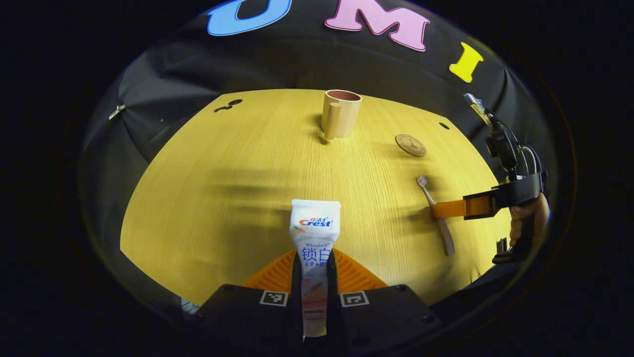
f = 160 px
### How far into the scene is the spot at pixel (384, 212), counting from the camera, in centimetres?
22.1 centimetres

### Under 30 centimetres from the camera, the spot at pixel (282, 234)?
yes

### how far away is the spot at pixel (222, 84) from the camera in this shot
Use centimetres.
42.8 centimetres

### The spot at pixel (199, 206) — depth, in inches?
7.9 inches

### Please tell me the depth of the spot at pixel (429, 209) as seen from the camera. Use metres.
0.228 metres

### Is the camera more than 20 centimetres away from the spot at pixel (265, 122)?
yes

